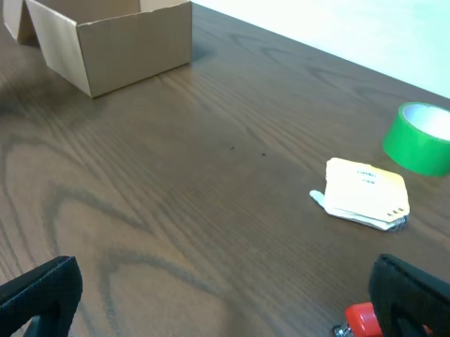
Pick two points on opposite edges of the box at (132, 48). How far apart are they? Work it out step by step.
Real size ≈ 22.7 cm
Opposite edges: (41, 48), (191, 48)
Apparent size = 191 - 41 = 150 px
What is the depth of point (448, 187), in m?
0.351
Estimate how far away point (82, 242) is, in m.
0.259
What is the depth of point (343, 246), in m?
0.279
